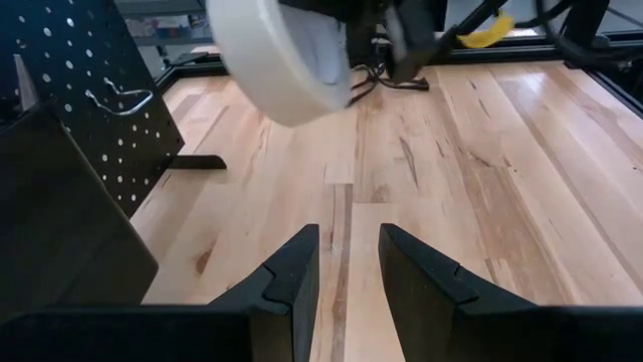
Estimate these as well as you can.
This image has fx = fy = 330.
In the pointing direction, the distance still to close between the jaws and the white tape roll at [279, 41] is 9.5 centimetres.
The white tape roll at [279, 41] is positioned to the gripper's left.
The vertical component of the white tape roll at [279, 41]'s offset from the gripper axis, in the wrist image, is 6.8 centimetres up.
